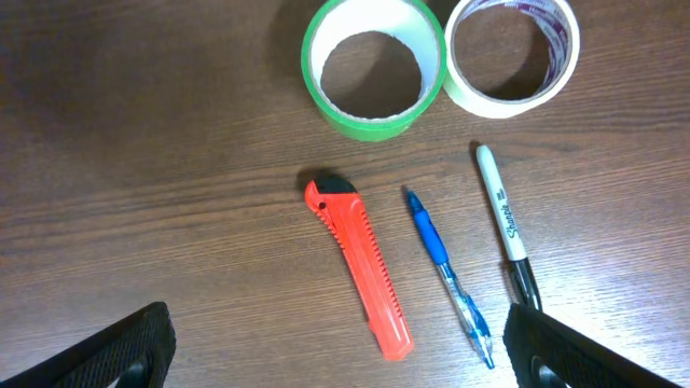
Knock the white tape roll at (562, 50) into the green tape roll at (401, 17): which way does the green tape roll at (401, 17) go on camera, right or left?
left
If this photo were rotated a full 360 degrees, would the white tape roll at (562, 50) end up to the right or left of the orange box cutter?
right
